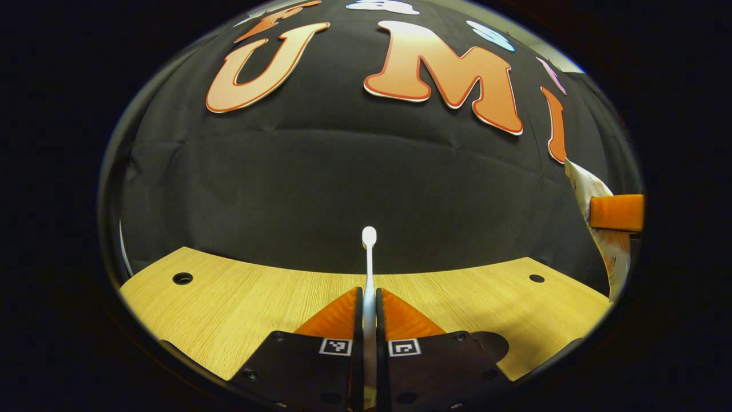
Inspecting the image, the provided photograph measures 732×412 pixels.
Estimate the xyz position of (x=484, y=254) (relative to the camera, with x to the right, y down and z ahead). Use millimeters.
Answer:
(328, 145, 414)

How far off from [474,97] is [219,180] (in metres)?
0.60

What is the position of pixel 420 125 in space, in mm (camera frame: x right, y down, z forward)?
(104, -179, 303)

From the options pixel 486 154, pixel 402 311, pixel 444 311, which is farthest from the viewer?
pixel 486 154

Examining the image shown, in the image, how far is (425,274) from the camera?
0.40m

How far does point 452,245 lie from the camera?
39.0 cm

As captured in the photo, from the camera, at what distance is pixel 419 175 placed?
1.095ft

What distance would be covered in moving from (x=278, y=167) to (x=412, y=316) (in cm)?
33.2

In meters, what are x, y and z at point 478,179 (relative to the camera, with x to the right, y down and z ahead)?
(0.250, -0.072, 0.345)

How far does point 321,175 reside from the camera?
0.32 meters

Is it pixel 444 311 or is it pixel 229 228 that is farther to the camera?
pixel 229 228

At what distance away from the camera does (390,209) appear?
0.35 m

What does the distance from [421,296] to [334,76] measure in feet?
1.72

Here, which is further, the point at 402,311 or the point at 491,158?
the point at 491,158

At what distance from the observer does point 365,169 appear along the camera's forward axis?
32.3 cm

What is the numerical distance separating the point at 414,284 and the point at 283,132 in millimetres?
443

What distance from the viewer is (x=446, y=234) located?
1.245 ft

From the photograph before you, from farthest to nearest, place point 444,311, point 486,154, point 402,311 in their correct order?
point 486,154 > point 444,311 > point 402,311

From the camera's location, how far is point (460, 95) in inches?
10.92

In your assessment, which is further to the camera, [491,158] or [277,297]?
[491,158]

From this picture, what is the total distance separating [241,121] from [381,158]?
0.30 metres

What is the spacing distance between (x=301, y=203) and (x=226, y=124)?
0.27m

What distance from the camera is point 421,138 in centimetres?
31.2
